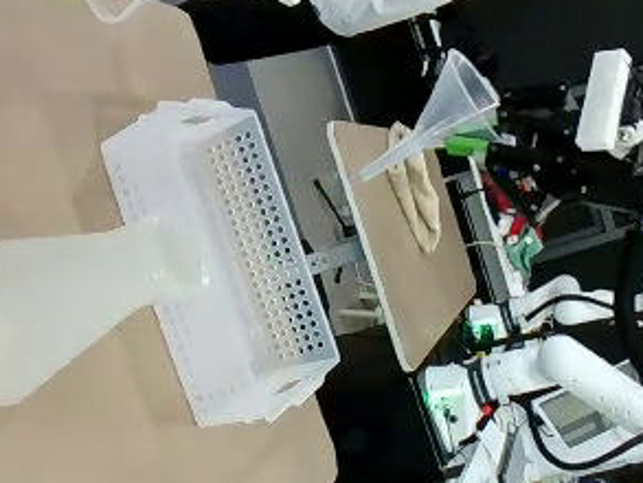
Q1. What's the camera's distance to the spot at pixel column 461, row 387?
A1. 1.861 m

Q2. Check which of the spot at pixel column 141, row 413 and the spot at pixel column 277, row 264 is farther from the camera.
A2. the spot at pixel column 277, row 264

Q3. Is it the case that the spot at pixel column 483, row 372 is closer to the camera than the spot at pixel column 253, row 200?
A3. no

Q4. Which one's nearer, the spot at pixel column 400, row 323 or the spot at pixel column 332, row 347?
A4. the spot at pixel column 332, row 347

